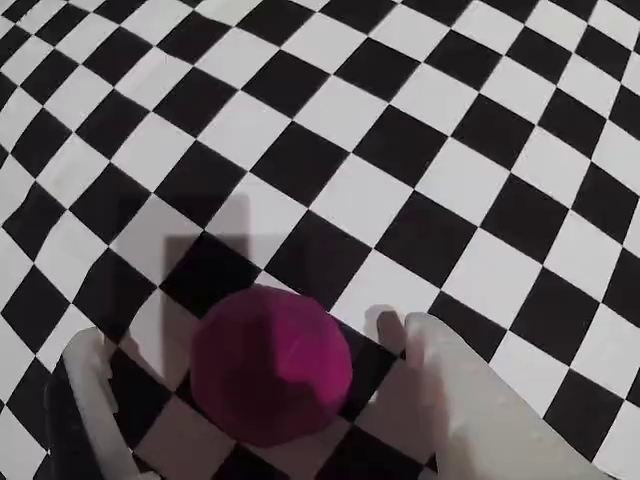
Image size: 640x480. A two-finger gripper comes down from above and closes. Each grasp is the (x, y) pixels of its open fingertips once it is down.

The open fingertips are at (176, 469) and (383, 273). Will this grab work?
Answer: Yes

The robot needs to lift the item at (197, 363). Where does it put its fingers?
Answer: [[197, 459], [363, 291]]

